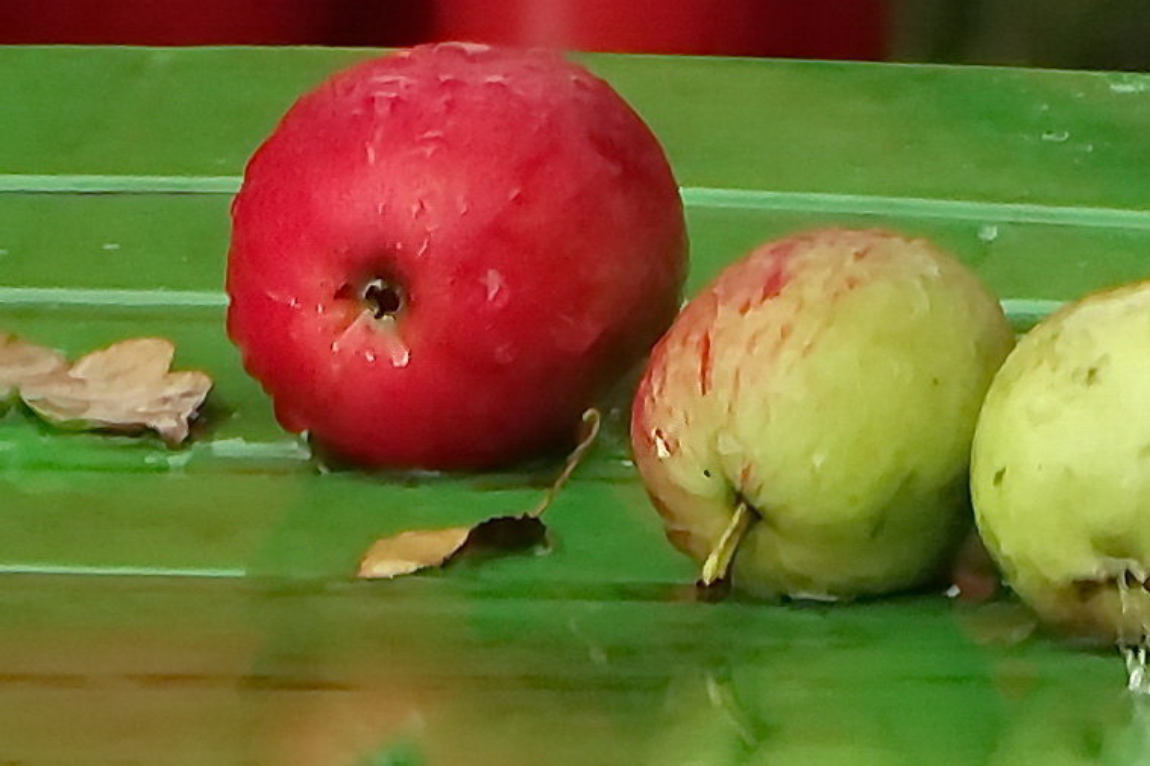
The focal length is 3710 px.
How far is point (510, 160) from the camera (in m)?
0.547
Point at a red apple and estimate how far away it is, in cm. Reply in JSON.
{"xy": [452, 255], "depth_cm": 54.1}
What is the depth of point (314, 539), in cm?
51.2
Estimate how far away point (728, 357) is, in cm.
48.5
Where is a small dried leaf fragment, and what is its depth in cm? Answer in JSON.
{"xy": [474, 536], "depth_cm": 50.3}
